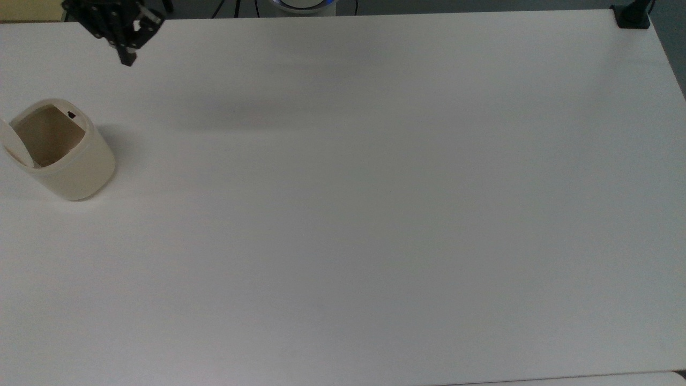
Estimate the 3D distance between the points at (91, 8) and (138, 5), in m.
0.054
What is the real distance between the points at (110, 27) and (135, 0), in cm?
6.4
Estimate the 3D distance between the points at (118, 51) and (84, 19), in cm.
5.4
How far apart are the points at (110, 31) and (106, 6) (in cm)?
4.1
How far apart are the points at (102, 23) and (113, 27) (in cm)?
1.5
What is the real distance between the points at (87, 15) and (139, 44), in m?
0.070
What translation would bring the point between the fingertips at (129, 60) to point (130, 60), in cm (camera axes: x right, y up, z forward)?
0.6, -0.3, -1.1
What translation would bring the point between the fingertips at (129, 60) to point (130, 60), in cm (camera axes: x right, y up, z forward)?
0.6, -0.4, -1.1
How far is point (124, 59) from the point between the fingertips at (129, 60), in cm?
1.5
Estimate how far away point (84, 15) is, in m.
0.607
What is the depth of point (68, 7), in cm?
59.5
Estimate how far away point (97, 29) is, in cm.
62.1
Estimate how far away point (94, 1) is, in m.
0.543
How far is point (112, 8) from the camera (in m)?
0.576
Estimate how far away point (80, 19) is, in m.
0.609
